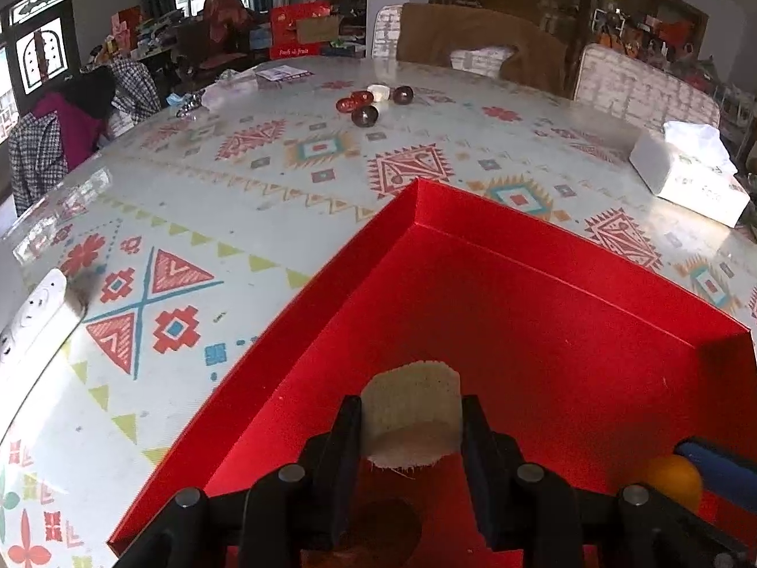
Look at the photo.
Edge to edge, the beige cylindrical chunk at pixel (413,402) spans 3 centimeters.
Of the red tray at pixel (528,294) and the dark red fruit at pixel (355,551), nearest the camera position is the dark red fruit.
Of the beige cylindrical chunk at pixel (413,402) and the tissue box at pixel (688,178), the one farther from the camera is the tissue box.
